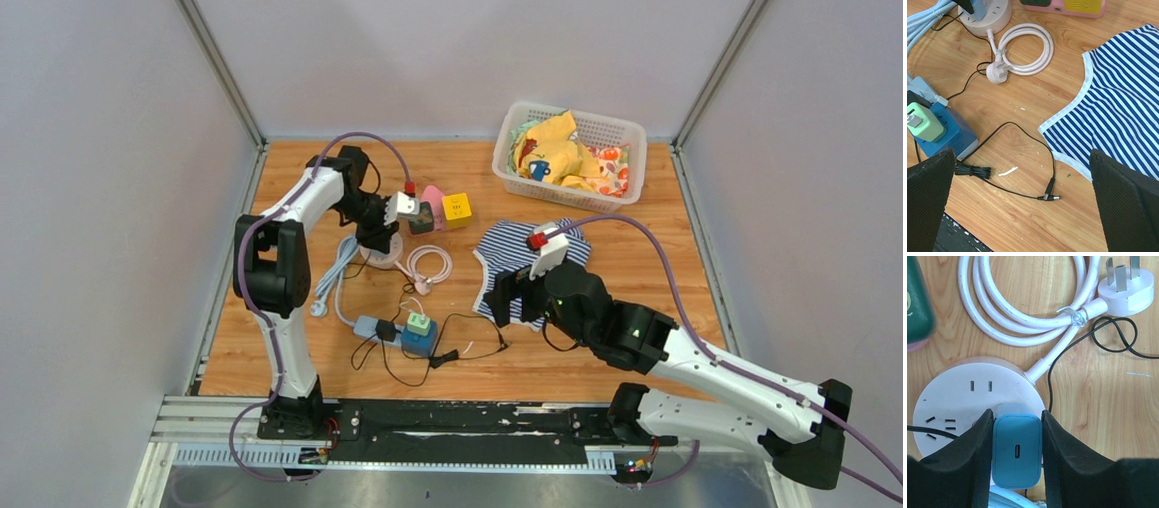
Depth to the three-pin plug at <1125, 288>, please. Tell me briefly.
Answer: Approximately 16.7 centimetres.
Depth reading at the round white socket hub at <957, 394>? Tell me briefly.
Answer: About 17.2 centimetres.
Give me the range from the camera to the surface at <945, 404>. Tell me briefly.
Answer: The surface at <945, 404> sits about 17.3 centimetres away.
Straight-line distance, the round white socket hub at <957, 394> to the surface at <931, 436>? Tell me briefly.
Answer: Looks like 3.9 centimetres.
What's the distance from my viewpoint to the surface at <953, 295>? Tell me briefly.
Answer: Looks like 18.2 centimetres.
